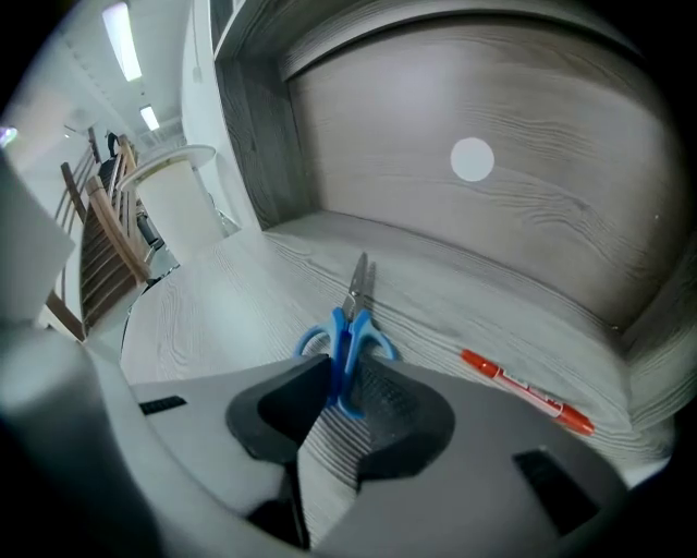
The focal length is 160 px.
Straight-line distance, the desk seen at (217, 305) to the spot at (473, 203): 32.8 cm.
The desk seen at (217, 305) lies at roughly 16.5 cm from the camera.
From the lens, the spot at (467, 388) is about 5.4 cm away.
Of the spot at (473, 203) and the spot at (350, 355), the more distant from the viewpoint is the spot at (473, 203).
